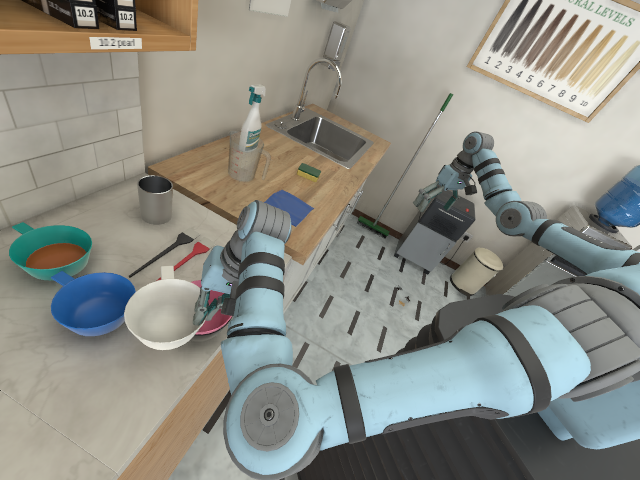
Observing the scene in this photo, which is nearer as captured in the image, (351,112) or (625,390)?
(625,390)

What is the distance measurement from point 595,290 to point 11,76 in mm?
978

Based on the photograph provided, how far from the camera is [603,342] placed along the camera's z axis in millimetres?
254

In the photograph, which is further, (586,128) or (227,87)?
(586,128)

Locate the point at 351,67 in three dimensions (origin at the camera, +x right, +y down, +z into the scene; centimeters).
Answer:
(24.1, -132.2, 223.9)

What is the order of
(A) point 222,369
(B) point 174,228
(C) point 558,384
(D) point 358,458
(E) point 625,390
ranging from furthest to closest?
(A) point 222,369 → (B) point 174,228 → (D) point 358,458 → (E) point 625,390 → (C) point 558,384

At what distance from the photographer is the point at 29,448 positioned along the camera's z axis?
44.0 cm

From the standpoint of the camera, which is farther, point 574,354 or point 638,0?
point 638,0

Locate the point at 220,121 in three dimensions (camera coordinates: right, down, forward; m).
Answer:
(-0.422, -0.503, 1.240)

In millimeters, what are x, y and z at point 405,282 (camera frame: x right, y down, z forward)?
(706, 351, 2414)

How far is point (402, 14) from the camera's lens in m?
1.959

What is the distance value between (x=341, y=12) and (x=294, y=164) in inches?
45.39

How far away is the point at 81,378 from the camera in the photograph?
0.521 metres

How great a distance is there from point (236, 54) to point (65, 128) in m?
0.685

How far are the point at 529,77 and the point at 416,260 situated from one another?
147.5cm

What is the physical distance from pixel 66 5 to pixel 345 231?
230.8cm

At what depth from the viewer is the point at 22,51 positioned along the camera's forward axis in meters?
0.413

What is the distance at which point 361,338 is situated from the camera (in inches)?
73.74

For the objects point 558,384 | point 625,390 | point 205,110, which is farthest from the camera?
point 205,110

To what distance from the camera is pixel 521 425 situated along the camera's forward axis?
0.422 m

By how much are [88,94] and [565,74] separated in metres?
2.438

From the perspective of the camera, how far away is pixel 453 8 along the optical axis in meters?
1.848

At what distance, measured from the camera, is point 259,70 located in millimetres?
1308
